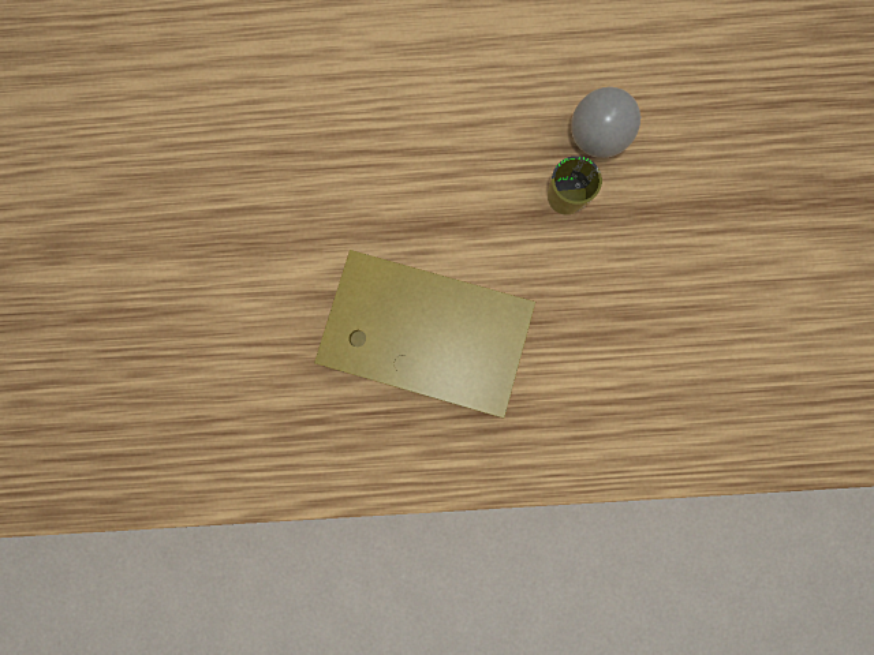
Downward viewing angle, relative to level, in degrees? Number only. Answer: 83
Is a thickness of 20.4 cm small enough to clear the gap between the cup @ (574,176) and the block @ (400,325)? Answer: no
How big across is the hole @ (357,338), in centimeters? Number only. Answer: 1.7
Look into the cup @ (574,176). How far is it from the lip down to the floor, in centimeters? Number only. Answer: 3.7
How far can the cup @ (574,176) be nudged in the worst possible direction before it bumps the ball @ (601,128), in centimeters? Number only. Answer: 1.4
